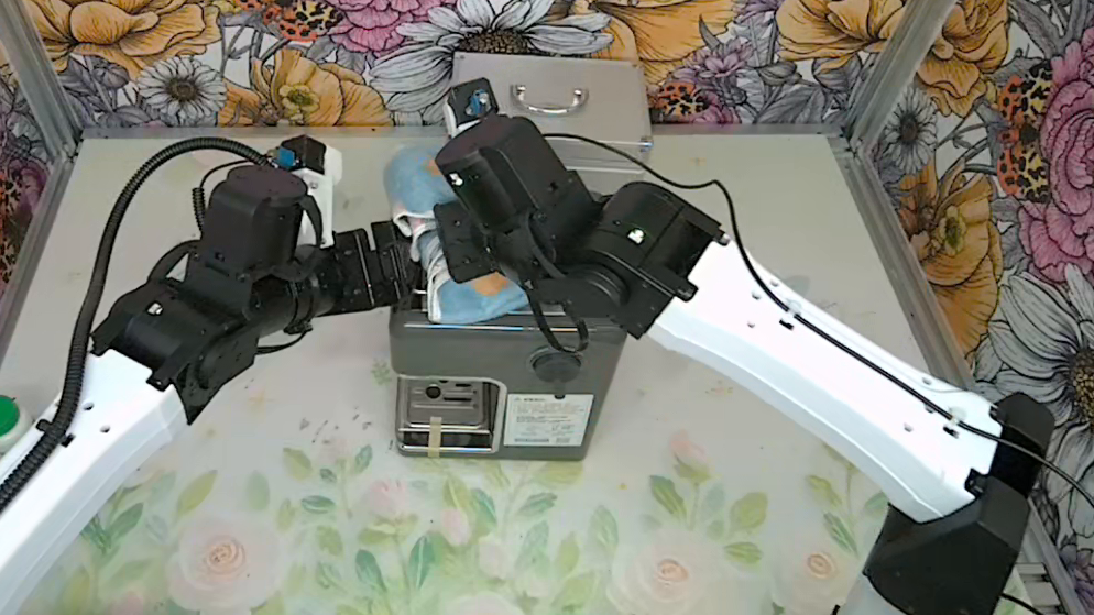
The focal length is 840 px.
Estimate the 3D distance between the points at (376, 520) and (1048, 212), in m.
0.795
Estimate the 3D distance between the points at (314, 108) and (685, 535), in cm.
76.2
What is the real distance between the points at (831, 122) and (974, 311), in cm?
36.4
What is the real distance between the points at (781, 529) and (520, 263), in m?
0.542
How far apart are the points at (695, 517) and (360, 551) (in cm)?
35.1
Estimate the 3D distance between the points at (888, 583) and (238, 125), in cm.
102.7
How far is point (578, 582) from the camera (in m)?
0.838
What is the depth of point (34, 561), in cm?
44.5
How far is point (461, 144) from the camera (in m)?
0.547
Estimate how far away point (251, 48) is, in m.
1.165
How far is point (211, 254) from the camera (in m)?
0.562
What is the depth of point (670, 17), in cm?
112.2
